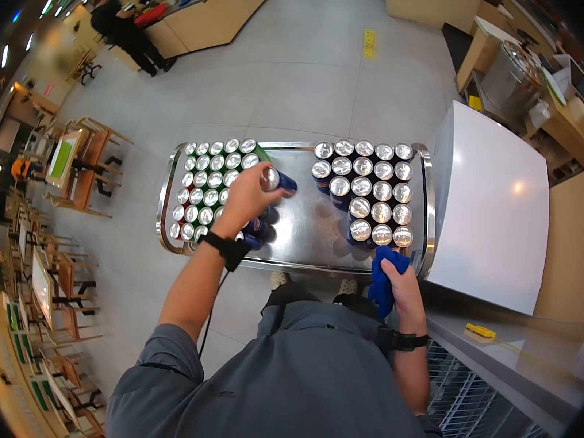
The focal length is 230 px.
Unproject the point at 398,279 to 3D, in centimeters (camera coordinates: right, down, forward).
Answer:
(20.6, 11.7, 39.4)

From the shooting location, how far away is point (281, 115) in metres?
1.68

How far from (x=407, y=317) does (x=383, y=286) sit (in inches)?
3.22

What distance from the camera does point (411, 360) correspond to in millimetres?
326

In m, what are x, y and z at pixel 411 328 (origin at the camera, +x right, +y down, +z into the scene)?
(0.233, 0.210, 0.355)

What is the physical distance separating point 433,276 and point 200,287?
55.7cm

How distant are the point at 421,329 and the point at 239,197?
0.43m

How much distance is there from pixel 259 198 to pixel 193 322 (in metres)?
0.26

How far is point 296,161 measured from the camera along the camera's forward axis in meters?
0.78

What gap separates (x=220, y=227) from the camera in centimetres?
39.5

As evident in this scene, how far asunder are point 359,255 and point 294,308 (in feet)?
0.84

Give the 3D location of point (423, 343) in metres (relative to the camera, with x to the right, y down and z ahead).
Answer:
(0.260, 0.241, 0.339)

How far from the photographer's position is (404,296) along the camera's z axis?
375mm

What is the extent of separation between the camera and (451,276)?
1.594 ft

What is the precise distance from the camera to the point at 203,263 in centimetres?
36.1

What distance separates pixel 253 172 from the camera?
0.42 m

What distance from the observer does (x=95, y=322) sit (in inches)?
74.34
